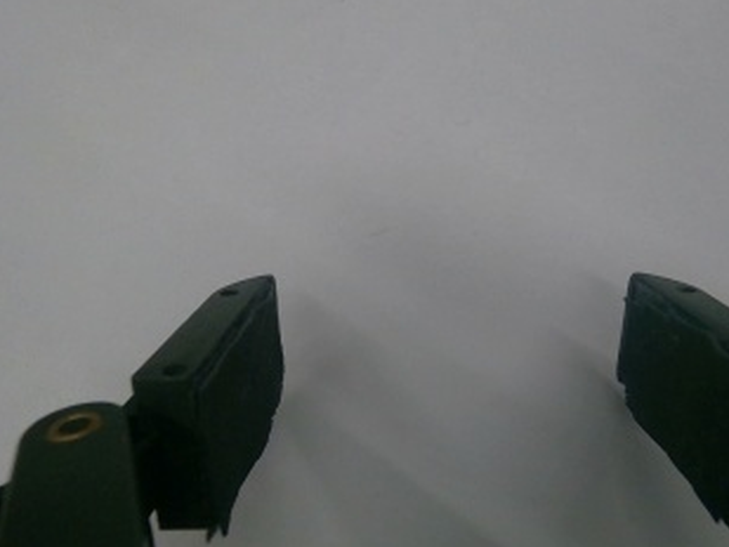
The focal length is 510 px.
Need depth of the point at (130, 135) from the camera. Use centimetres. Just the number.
14.5
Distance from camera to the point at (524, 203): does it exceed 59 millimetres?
yes
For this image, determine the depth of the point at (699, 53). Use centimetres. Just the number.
15.0
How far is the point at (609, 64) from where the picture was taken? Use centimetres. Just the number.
15.0
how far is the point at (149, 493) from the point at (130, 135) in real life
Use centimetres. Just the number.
11.0
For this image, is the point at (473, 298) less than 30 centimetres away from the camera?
yes
